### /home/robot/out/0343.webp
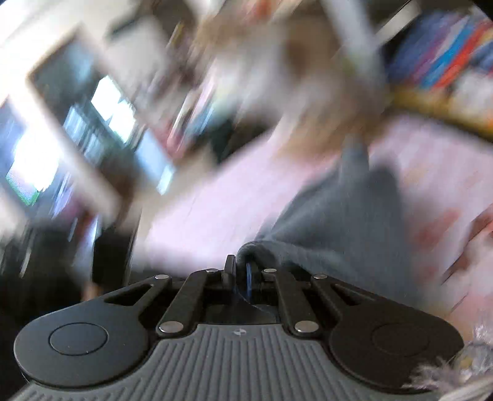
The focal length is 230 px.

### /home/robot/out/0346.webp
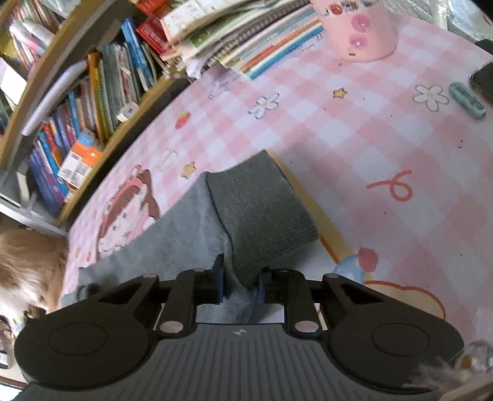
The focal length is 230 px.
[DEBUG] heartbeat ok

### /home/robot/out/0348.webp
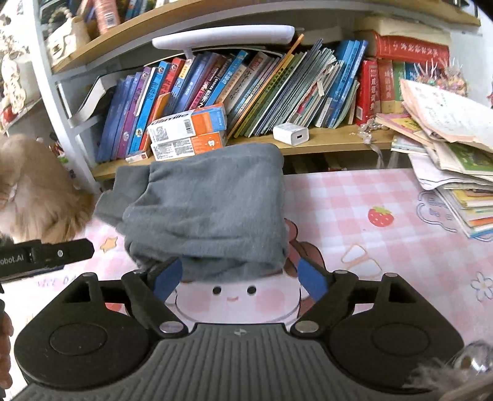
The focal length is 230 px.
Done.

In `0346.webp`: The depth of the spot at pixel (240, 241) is 125 mm.
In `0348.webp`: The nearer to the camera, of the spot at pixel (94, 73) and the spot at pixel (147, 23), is the spot at pixel (147, 23).
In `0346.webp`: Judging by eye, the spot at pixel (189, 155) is 311 mm from the camera.
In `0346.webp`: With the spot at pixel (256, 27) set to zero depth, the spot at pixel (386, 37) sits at -104 mm.
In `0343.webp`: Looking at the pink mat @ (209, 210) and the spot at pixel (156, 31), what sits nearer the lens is the pink mat @ (209, 210).
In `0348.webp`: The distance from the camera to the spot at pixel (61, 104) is 362 mm.
